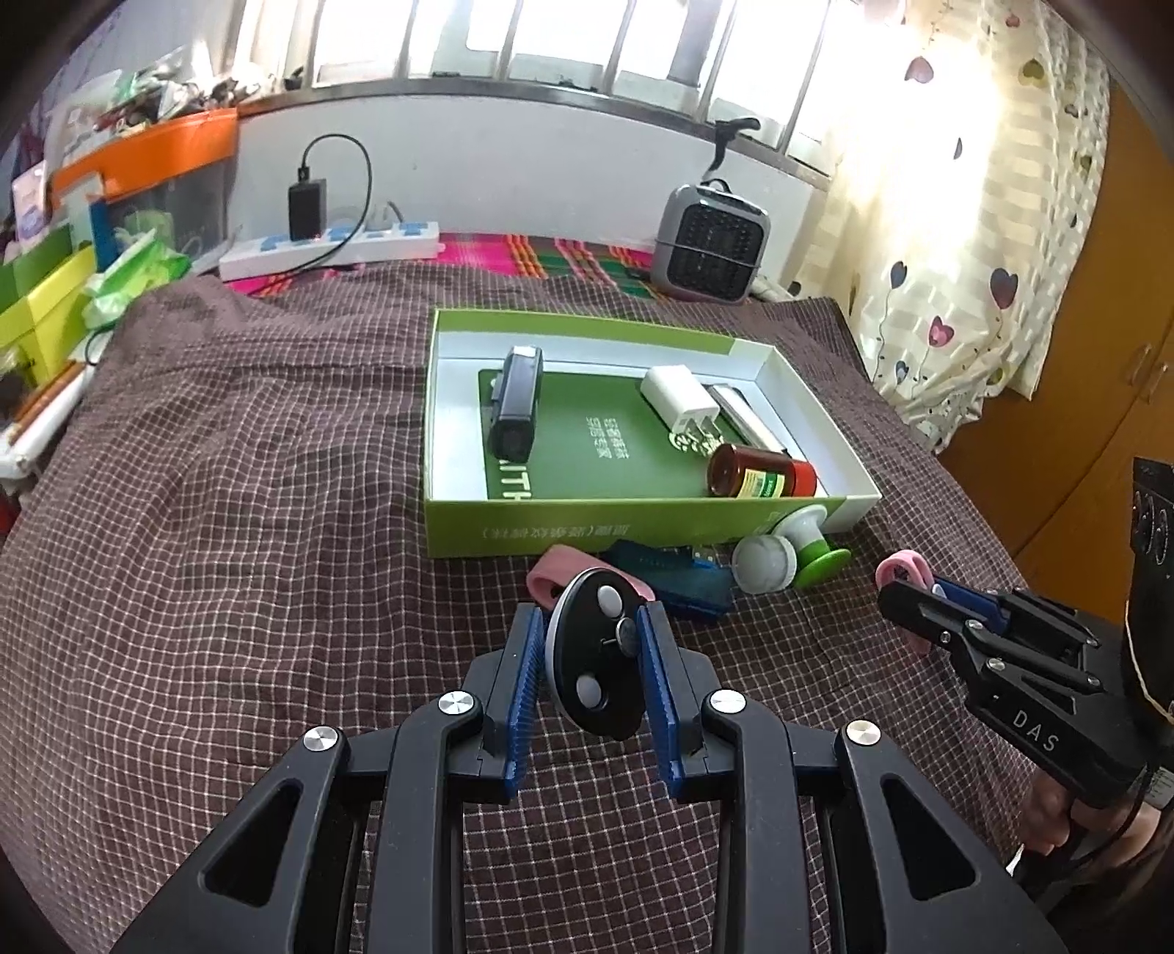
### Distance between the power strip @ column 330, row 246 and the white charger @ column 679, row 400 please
Estimated: 38.7 cm.

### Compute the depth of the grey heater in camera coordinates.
The depth is 40.3 cm.

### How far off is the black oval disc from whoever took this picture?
I'd estimate 10.8 cm.

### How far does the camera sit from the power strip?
Its depth is about 35.5 cm.

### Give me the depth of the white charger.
Its depth is about 25.0 cm.

